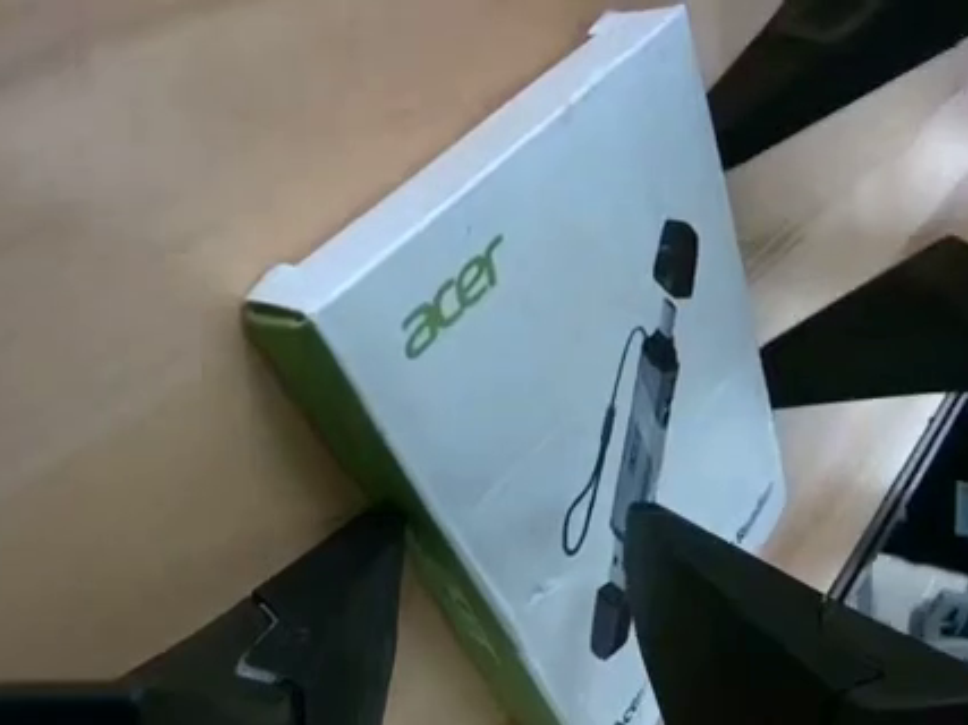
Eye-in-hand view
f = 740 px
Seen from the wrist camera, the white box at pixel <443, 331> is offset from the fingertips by 1.2 centimetres to the left.
